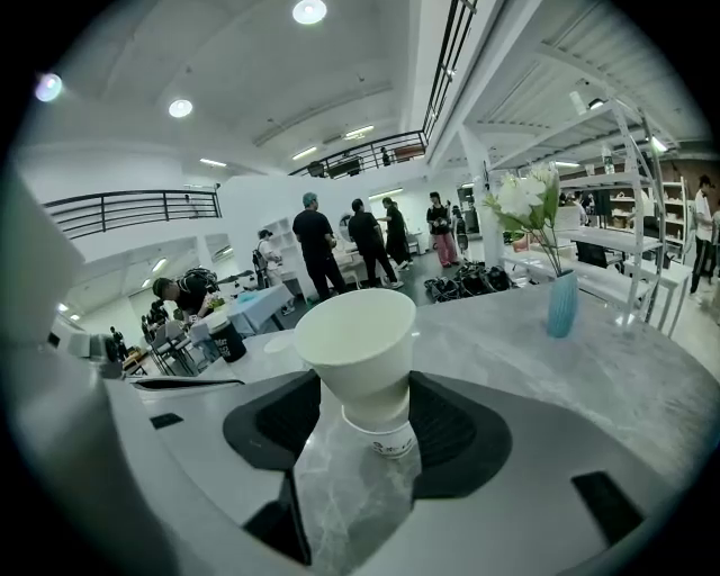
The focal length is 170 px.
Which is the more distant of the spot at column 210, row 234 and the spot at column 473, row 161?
The spot at column 210, row 234 is further.
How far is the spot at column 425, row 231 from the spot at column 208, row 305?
My estimate is 5.41 meters.
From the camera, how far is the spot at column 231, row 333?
About 0.45 meters.
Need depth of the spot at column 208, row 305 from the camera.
It's roughly 1.03 meters from the lens.
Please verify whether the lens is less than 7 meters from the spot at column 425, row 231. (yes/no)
yes
